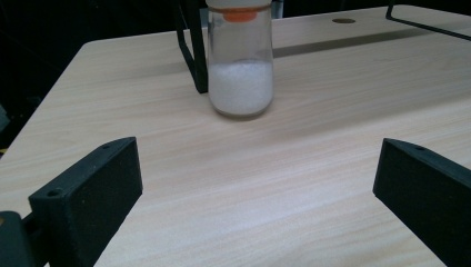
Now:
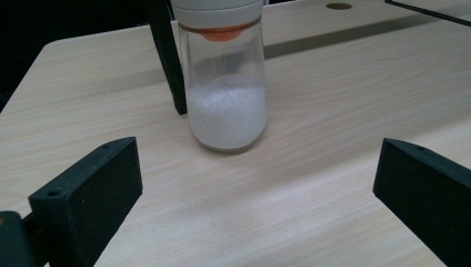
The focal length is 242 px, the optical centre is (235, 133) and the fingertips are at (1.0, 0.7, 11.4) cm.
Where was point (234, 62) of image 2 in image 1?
[248, 40]
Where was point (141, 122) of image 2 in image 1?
[167, 98]
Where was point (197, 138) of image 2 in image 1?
[214, 106]
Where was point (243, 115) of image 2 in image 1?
[254, 83]
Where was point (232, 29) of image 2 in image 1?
[248, 10]
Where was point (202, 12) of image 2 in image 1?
out of view
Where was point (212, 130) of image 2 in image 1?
[228, 96]
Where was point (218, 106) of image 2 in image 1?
[234, 74]
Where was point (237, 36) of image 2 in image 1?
[252, 18]
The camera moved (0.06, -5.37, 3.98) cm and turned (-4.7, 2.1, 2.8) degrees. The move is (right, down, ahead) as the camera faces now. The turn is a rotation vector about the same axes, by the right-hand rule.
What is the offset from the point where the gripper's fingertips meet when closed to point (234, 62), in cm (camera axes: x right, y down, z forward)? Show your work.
In image 1: (248, 40)
Lens distortion: small
Without the rotation = (248, 40) rotated by (4.7, -2.1, -2.8) degrees = (234, 16)
Parallax in y = 16 - 62 = -46 px
Pixels from centre = 16 - 133 = -117 px
Depth = (focal length · move down - pixels from centre · move ahead) / parallax = (242 · (-5.37) - (-117) · 3.98) / (-46) = (-1299.54 - (-465.66)) / (-46) = -833.88 / (-46) = 18.1 cm
Right of the camera = (x - centre x) · depth / focal length = (234 - 235) · 18.1 / 242 = -0.1 cm
Down from the camera = (y - centre y) · depth / focal length = (62 - 133) · 18.1 / 242 = -5.3 cm
Offset = (right, down, depth) - fingertips = (-0.1, -5.3, 18.1) - (1.0, 0.7, 11.4) = (-1.1, -6.0, 6.7) cm
If I closed now, would that point be between the fingertips? no
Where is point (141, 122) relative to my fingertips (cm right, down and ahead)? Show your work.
In image 1: (167, 98)
Lens distortion: small
Without the rotation = (167, 98) rotated by (4.7, -2.1, -2.8) degrees = (154, 81)
Parallax in y = 81 - 122 = -41 px
Pixels from centre = 81 - 133 = -52 px
Depth = (focal length · move down - pixels from centre · move ahead) / parallax = (242 · (-5.37) - (-52) · 3.98) / (-41) = (-1299.54 - (-206.96)) / (-41) = -1092.58 / (-41) = 26.6 cm
Right of the camera = (x - centre x) · depth / focal length = (141 - 235) · 26.6 / 242 = -10.3 cm
Down from the camera = (y - centre y) · depth / focal length = (122 - 133) · 26.6 / 242 = -1.2 cm
Offset = (right, down, depth) - fingertips = (-10.3, -1.2, 26.6) - (1.0, 0.7, 11.4) = (-11.3, -1.9, 15.2) cm
If I closed now, would that point be between the fingertips? no
